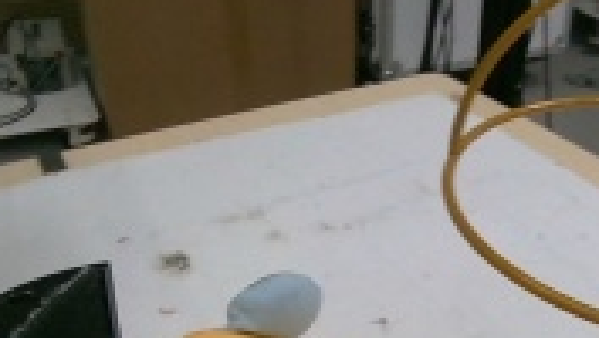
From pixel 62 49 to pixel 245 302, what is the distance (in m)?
2.24

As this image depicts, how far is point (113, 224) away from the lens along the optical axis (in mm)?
579

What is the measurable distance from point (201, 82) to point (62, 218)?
1625mm

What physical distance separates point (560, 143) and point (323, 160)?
23.0 centimetres

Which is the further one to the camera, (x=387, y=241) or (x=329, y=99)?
(x=329, y=99)

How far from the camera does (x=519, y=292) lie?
18.63 inches

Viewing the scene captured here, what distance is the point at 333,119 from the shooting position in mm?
735

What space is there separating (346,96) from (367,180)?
20.9 centimetres

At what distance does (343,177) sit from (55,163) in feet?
0.87

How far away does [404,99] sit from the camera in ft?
2.54

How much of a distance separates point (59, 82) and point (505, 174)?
1989mm

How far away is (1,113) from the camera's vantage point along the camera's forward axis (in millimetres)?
2224

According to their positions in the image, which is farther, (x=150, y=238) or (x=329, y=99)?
(x=329, y=99)

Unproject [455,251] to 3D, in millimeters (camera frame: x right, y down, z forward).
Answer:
(113, 60, 520)

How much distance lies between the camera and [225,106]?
224.4 cm

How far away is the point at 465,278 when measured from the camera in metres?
0.49

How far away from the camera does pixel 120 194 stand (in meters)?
0.62

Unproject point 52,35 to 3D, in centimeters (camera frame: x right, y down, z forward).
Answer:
(-75.8, -40.8, 246.6)

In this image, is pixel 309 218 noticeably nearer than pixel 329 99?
Yes

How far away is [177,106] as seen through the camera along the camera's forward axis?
219.5 centimetres

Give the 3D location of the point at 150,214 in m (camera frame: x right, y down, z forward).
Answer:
(-0.113, 0.037, 0.590)
